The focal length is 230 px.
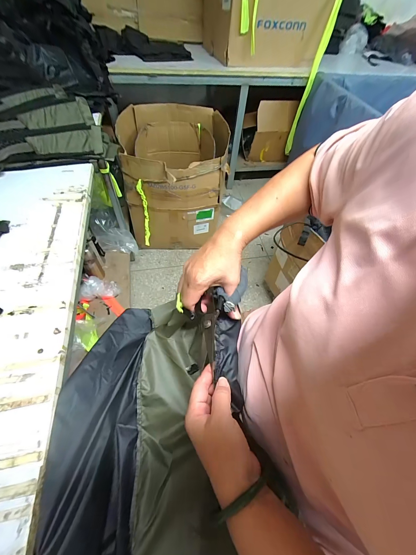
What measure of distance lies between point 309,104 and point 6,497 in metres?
1.772

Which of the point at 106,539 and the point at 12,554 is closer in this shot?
the point at 12,554

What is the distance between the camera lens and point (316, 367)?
210 mm

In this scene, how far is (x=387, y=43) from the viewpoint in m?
1.624

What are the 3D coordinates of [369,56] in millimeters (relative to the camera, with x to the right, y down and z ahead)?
(1125, -1542, 1624)

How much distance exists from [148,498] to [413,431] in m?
0.308

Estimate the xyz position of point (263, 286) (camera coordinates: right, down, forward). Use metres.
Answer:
(0.310, 0.051, 1.309)

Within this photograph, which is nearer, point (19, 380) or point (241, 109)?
point (19, 380)

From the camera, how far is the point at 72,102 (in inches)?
24.57

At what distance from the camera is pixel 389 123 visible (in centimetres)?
21.0

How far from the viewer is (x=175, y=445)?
0.333 metres

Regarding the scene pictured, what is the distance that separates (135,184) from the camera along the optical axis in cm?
106.3

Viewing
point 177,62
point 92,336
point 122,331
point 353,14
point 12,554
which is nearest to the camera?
point 12,554

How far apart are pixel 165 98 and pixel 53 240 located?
1407 millimetres

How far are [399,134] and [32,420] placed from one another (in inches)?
19.65

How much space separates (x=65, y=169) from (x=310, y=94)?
1388 mm

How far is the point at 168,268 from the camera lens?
135.7 centimetres

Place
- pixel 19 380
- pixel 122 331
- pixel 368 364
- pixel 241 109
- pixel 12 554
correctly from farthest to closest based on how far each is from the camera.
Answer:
pixel 241 109 → pixel 122 331 → pixel 19 380 → pixel 12 554 → pixel 368 364

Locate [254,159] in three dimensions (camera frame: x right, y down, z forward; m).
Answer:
(0.352, -0.894, 1.765)

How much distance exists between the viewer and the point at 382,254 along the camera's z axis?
0.186 metres

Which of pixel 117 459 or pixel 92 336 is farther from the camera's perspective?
pixel 92 336

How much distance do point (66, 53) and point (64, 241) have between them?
0.879m

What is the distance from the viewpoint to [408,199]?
178 millimetres
